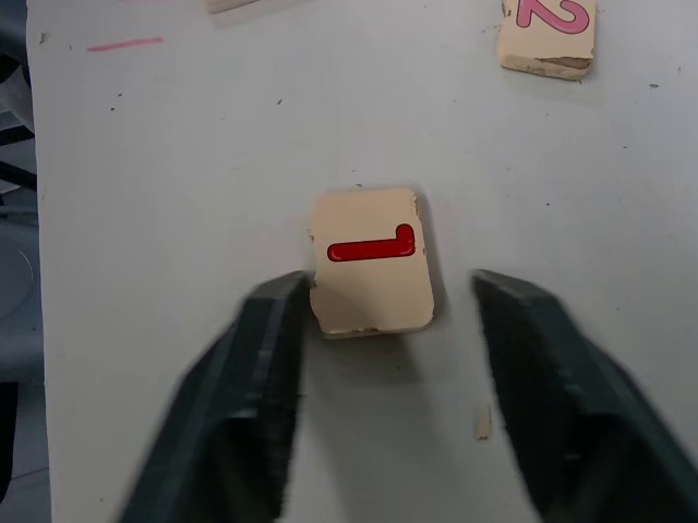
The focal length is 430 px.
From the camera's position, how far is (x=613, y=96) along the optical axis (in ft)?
0.40

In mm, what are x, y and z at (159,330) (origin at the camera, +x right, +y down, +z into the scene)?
(-44, 17, 100)

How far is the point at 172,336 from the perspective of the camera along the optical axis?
0.325 ft

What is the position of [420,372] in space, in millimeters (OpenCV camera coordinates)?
(17, 26, 97)

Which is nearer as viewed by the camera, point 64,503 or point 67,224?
point 64,503

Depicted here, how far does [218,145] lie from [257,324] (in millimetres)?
59

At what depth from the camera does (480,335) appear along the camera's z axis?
0.10 meters

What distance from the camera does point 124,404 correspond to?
0.09 m

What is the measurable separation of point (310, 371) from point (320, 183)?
4.8 centimetres

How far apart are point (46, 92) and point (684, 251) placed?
0.18 m

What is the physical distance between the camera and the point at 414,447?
0.298 feet

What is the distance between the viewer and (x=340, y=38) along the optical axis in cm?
13.0

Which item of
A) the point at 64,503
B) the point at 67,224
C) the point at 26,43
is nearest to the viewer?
the point at 64,503

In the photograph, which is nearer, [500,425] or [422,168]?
[500,425]

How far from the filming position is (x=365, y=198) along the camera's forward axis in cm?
10.7

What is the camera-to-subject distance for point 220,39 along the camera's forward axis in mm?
130

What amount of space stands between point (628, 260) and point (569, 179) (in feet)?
0.09

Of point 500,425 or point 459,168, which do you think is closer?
point 500,425

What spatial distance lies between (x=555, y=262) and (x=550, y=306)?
0.03m

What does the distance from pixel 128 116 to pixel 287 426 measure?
0.10 meters

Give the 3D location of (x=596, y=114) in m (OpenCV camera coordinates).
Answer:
(0.071, -0.041, 0.120)

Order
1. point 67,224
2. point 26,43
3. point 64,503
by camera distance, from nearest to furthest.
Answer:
point 64,503 < point 67,224 < point 26,43

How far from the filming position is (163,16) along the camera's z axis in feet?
0.44
